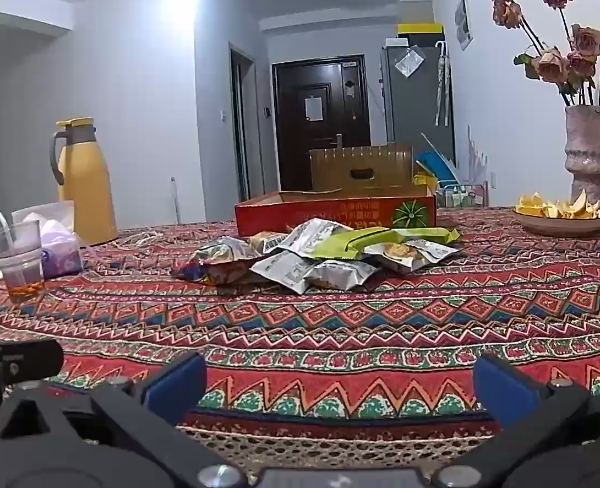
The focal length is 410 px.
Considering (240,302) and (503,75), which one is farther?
(503,75)

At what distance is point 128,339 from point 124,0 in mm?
3663

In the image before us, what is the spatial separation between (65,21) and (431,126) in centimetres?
349.1

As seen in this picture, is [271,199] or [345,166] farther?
[345,166]

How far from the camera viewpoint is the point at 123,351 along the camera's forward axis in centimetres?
31.4

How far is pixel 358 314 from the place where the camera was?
35.3 centimetres

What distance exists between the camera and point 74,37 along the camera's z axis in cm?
304.3

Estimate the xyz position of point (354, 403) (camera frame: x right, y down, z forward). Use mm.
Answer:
(30, 91, 221)

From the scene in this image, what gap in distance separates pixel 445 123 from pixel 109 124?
279.8cm

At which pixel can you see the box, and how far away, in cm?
(335, 209), 62.5 cm

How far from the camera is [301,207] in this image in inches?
25.04

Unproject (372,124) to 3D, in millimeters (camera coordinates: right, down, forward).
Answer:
(868, -1469, 4809)

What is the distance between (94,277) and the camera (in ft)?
1.881

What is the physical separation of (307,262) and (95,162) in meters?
0.686

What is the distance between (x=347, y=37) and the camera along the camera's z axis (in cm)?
461.7

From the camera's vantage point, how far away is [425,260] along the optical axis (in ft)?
1.545

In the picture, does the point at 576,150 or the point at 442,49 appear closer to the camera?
the point at 576,150

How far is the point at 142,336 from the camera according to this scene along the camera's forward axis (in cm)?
34.3
